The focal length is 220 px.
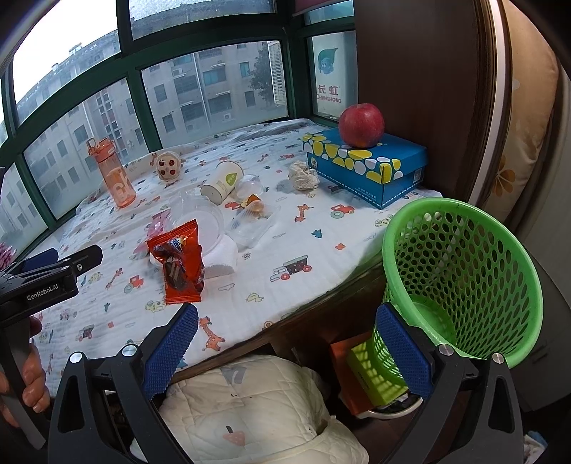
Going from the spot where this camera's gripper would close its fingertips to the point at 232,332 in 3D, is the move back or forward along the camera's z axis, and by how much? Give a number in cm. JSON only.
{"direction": "forward", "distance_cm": 10.4}

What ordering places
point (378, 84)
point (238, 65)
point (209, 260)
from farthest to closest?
point (238, 65) → point (378, 84) → point (209, 260)

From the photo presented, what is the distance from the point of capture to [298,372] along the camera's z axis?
1.096 ft

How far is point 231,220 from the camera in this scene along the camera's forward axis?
395 mm

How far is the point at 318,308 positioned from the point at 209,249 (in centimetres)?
17.5

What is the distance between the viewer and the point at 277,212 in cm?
39.4

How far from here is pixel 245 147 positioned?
0.681m

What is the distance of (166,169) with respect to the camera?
54.5 cm

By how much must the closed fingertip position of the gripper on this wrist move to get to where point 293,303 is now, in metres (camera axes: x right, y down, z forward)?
(0.009, 0.035, 0.123)

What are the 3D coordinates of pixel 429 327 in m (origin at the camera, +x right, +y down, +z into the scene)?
(0.128, 0.074, 0.153)

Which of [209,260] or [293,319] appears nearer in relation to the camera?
[293,319]

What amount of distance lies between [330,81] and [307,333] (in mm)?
1133

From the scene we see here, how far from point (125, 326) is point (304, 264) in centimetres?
28.5

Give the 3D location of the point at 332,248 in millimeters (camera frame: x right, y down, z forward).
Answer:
(66, 8, 305)

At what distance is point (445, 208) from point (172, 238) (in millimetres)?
409

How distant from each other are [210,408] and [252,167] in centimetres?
53.4

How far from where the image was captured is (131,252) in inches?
14.57

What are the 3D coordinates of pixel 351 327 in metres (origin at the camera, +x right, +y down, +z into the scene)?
(0.154, 0.197, 0.469)

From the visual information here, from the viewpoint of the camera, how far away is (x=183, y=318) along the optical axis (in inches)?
3.70

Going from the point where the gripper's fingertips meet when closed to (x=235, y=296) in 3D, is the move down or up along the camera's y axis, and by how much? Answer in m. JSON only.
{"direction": "down", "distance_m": 0.031}

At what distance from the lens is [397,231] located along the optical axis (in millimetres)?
248

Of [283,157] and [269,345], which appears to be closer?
[269,345]

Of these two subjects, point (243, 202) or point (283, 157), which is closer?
point (243, 202)

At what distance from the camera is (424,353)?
6.3cm

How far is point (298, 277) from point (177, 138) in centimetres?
76.5

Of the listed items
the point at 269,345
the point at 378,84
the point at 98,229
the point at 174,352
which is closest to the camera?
the point at 174,352

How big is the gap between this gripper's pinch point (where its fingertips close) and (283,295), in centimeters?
13.7
